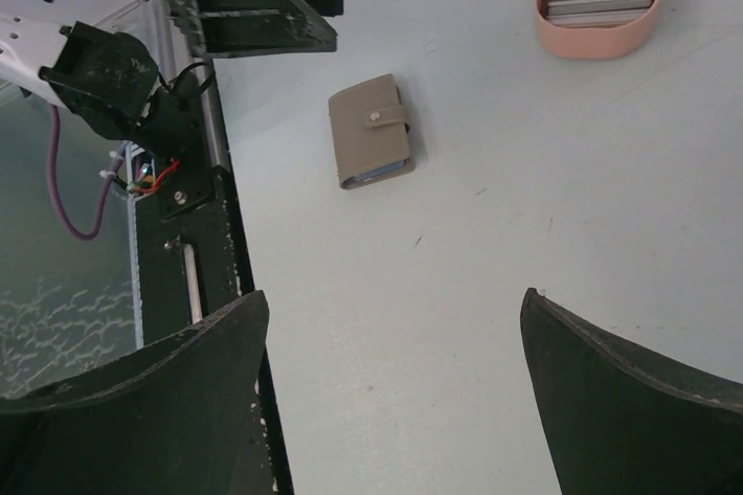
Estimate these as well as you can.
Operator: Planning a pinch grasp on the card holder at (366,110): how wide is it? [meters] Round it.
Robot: 0.08 m.
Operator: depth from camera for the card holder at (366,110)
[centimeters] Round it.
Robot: 45 cm.
